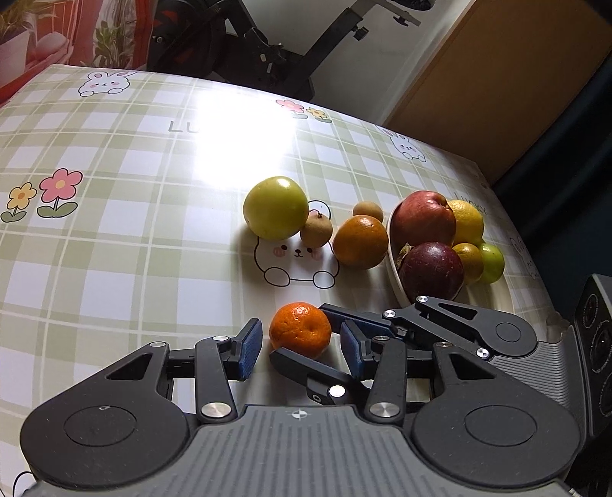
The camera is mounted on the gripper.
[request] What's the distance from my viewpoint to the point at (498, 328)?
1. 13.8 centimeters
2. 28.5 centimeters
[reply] 1
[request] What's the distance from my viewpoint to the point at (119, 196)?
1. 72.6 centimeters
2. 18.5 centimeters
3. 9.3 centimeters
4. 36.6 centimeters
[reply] 2
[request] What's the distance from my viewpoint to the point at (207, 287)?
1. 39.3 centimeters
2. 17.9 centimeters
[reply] 2
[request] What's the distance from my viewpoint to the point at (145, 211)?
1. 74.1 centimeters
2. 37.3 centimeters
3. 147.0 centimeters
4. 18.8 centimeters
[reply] 4
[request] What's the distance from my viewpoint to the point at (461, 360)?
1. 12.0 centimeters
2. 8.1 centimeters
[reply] 2
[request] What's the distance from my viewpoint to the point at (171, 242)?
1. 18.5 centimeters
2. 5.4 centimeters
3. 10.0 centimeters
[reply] 1
